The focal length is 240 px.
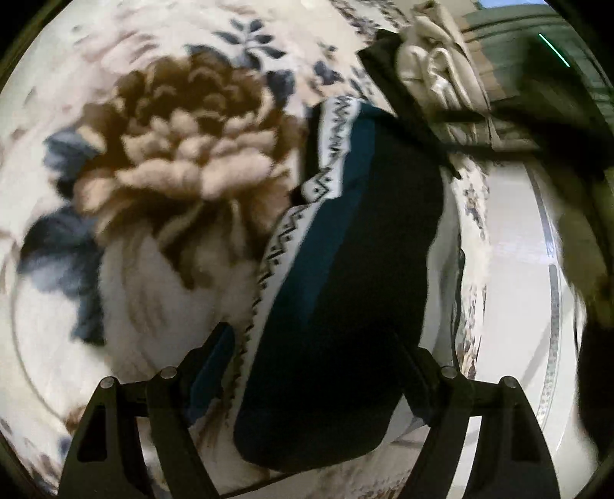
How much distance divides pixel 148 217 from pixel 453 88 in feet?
1.164

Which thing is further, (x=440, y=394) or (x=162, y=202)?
(x=162, y=202)

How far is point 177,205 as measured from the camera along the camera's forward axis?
4.19 inches

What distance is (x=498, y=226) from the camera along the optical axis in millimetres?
781

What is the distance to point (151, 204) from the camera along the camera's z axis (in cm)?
9.7

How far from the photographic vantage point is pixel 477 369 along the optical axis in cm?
60.4

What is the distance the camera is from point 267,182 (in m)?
0.135

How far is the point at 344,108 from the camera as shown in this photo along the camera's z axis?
0.151m

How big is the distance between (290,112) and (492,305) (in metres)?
0.924

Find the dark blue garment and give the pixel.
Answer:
[345, 268]

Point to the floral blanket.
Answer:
(153,153)

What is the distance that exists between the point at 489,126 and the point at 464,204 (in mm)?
281

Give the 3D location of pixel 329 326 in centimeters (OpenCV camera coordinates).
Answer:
(1.0, 3.2, 11.1)

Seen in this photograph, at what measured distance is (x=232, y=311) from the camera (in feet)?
0.407

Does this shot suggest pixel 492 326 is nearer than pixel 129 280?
No

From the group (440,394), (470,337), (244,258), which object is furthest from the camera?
(470,337)

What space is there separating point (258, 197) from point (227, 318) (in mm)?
72

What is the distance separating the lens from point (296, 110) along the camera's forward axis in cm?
15.3

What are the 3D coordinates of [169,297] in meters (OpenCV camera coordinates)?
(-0.071, 0.019, 0.104)
